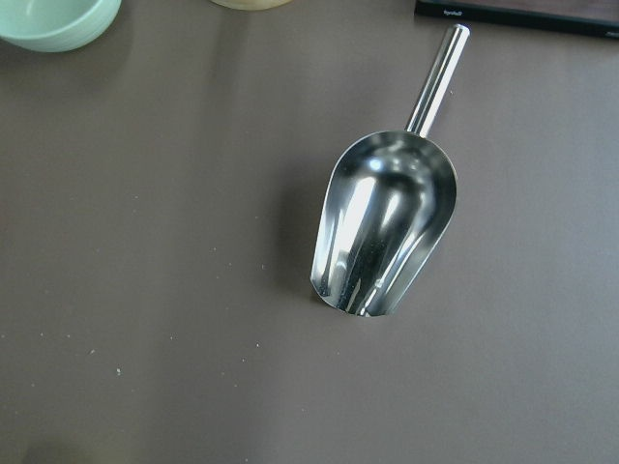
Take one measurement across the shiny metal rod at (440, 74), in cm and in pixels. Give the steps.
Real size ~ 9.0 cm
Opposite edges: (415, 134), (461, 25)
Size in pixels = sqrt((461 - 415)**2 + (134 - 25)**2) = 118 px
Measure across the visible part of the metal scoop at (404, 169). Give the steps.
Real size ~ 8.6 cm
Opposite edges: (354, 144), (456, 195)
Size in pixels = sqrt((456 - 354)**2 + (195 - 144)**2) = 114 px
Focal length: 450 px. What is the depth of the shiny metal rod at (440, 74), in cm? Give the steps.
Depth = focal length * real size / size in pixels = 450 * 9.0 / 118 = 34.3 cm
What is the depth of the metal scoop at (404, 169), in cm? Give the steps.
Depth = focal length * real size / size in pixels = 450 * 8.6 / 114 = 33.9 cm
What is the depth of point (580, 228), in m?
0.371
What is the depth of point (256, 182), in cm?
38.4
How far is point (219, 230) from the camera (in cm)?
37.7
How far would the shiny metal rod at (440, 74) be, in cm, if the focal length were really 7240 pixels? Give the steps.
Depth = focal length * real size / size in pixels = 7240 * 9.0 / 118 = 552.2 cm
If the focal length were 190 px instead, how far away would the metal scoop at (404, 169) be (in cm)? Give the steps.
Depth = focal length * real size / size in pixels = 190 * 8.6 / 114 = 14.3 cm
